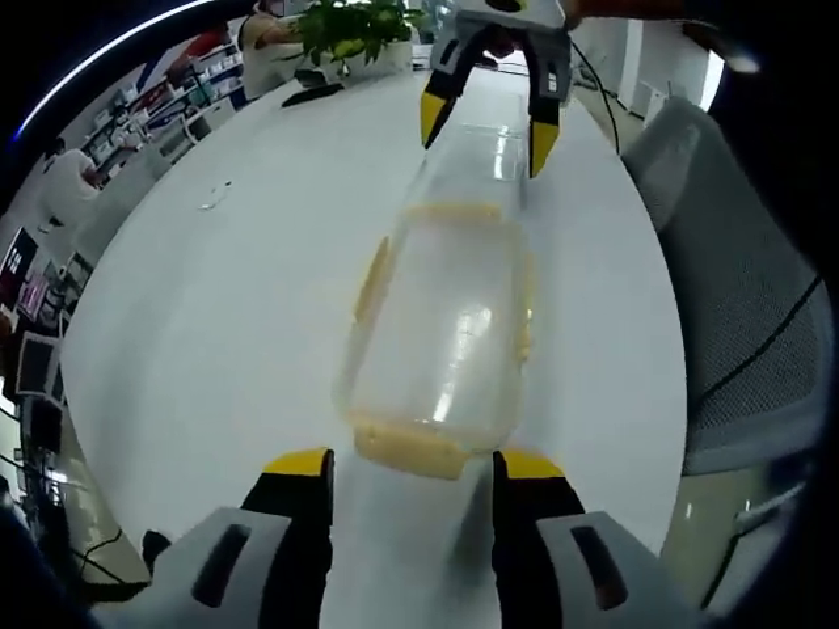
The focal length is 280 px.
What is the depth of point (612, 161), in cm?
27.4
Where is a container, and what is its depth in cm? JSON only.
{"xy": [429, 380], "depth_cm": 16.4}
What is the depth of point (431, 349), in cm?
17.3
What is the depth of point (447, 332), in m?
0.177
